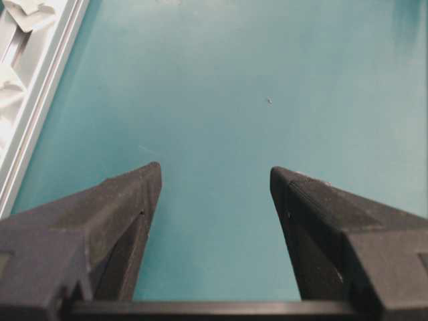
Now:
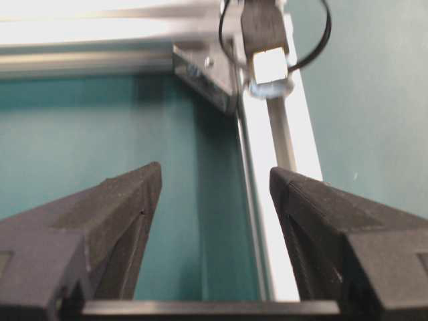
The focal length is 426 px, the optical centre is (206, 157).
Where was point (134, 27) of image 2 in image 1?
out of view
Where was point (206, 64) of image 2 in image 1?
out of view
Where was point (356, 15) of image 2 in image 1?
out of view
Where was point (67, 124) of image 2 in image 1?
out of view
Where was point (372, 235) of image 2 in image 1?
on the gripper
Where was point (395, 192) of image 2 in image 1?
out of view
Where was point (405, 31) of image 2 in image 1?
out of view
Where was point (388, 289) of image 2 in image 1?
on the gripper
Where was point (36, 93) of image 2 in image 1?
out of view
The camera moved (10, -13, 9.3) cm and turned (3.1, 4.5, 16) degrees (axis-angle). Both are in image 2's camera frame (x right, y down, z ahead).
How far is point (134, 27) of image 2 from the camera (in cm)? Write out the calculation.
Match in image 1: out of view, so can't triangulate
Depth ≈ 20.6 cm
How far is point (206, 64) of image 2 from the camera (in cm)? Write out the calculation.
Match in image 1: out of view, so can't triangulate
Depth ≈ 20.4 cm
